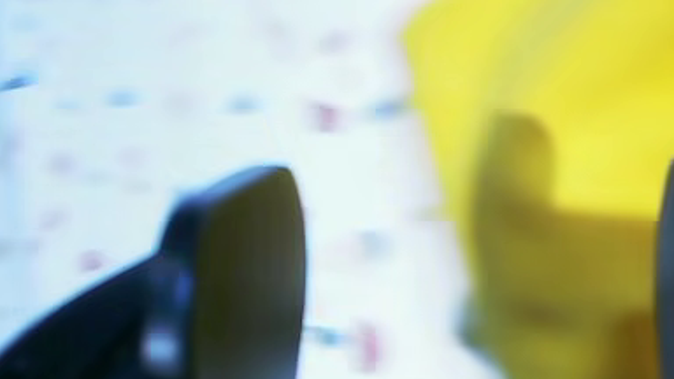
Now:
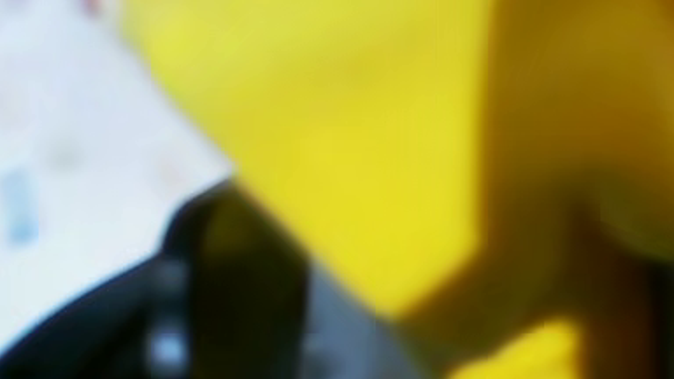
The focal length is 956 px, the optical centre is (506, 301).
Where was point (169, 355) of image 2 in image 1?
on the gripper
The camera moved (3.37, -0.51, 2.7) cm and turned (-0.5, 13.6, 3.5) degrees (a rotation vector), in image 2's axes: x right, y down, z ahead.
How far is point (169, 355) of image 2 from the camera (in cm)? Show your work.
Same point in image 1: it moves with the camera, so can't triangulate
Depth ≈ 8.3 cm
